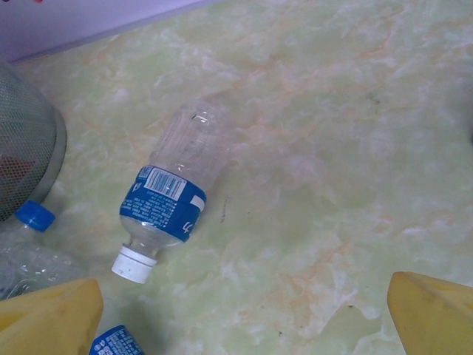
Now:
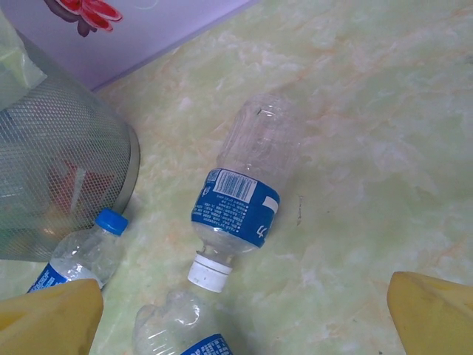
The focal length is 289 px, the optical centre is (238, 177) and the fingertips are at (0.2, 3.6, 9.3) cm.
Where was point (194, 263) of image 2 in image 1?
[120, 255]
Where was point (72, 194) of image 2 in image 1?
out of view
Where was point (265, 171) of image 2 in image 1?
[195, 172]
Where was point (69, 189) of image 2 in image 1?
out of view
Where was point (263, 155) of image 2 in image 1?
[194, 157]
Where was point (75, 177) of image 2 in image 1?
out of view
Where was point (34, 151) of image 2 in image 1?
out of view
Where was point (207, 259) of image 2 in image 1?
[133, 252]
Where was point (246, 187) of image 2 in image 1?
[176, 186]
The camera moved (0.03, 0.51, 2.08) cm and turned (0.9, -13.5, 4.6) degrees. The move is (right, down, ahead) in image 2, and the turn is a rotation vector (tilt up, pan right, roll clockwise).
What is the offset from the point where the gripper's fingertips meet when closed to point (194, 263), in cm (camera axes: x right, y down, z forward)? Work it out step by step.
Same point in image 1: (120, 255)
Lens distortion: small
Without the rotation = (120, 255) rotated by (-0.9, 13.5, -4.6) degrees = (200, 261)
Disparity in x = 200 - 194 = 6 px, too small to triangulate
Depth ≈ 22.2 cm
Right of the camera = (x - centre x) * depth / focal length = (194 - 238) * 22.2 / 289 = -3.4 cm
Down from the camera = (y - centre y) * depth / focal length = (263 - 177) * 22.2 / 289 = 6.6 cm
Offset = (right, down, depth) - fingertips = (-3.4, 6.6, 22.2) - (0.2, 3.6, 9.3) = (-3.6, 3.0, 12.9) cm
Between the fingers? no
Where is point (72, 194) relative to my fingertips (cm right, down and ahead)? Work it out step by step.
Same point in image 1: out of view, so can't triangulate
Depth ≈ 28.0 cm
Right of the camera ≈ -16.3 cm
Down from the camera ≈ 1.6 cm
Offset = (right, down, depth) - fingertips = (-16.3, 1.6, 28.0) - (0.2, 3.6, 9.3) = (-16.5, -2.0, 18.7) cm
Between the fingers? no
